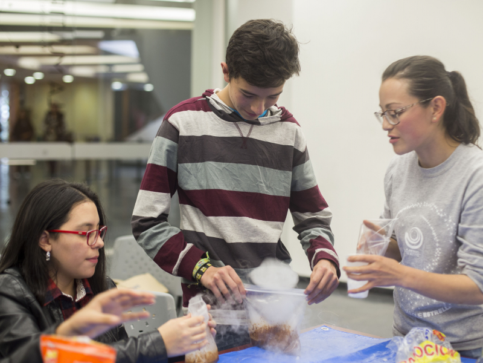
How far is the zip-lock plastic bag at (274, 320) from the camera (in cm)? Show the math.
Edges: (274, 290), (274, 351)
Actual size ~ 18.3 cm
Size in pixels = 351 - 290 = 61 px
Focal length ~ 400 px
Distance from the camera = focal length * actual size / size in pixels = 400 * 18.3 / 61 = 120.0 cm
